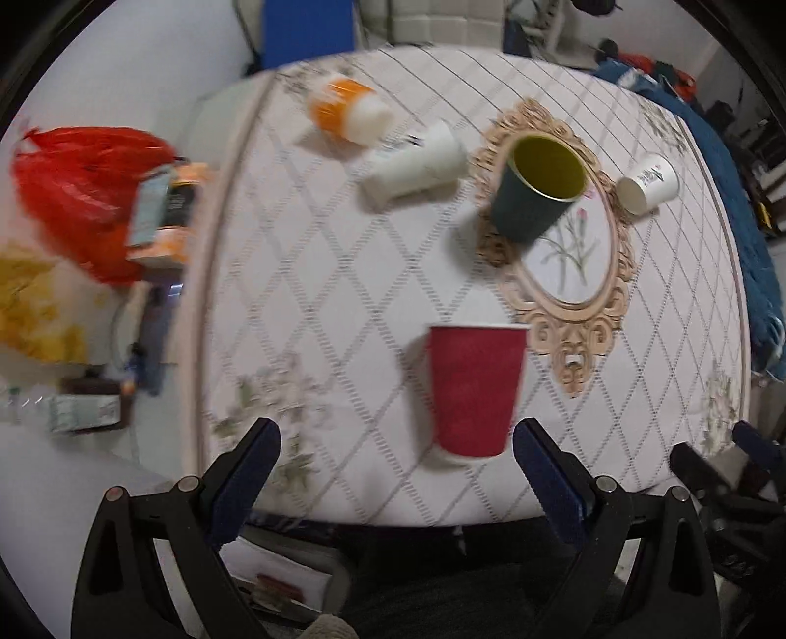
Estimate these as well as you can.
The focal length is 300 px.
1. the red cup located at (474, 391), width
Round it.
7 centimetres
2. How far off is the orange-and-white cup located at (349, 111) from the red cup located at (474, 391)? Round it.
31 centimetres
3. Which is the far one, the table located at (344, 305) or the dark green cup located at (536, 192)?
the table
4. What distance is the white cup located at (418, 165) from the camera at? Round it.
26 centimetres
